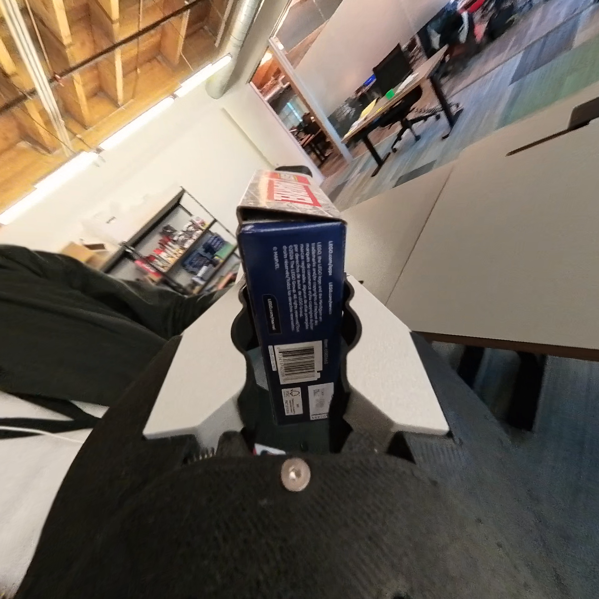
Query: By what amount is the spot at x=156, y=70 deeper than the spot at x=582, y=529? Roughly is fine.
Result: 3.4 metres
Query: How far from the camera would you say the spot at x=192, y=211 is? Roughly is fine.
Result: 4.4 metres
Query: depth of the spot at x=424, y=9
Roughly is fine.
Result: 3.1 metres
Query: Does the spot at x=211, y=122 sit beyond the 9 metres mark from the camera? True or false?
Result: False
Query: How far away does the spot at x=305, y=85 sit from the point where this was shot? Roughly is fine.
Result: 4.4 metres
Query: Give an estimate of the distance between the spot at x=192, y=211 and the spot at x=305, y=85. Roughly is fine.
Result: 3.0 metres
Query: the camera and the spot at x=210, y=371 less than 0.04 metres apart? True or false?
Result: False
